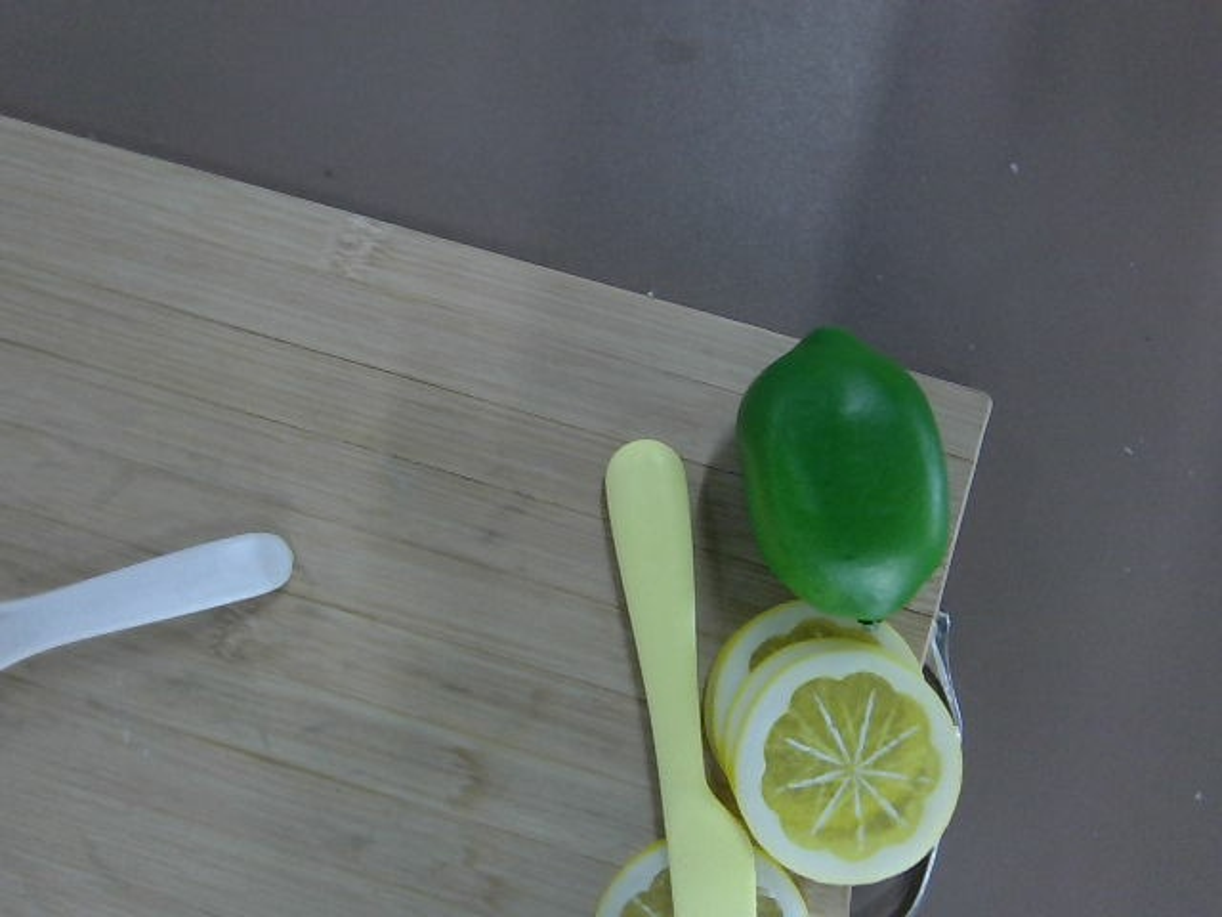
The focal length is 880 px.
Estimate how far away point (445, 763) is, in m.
0.25
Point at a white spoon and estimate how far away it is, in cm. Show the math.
Pixel: (136, 598)
Opposite edges: (132, 565), (150, 624)
Span in pixels = √((150 - 132)² + (624 - 565)²) = 62 px
True span ≈ 1.6 cm
Distance = focal length × true span / span in pixels = 880 × 1.6 / 62 = 22.7 cm
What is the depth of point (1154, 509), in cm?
26.4
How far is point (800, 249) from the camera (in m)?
0.27
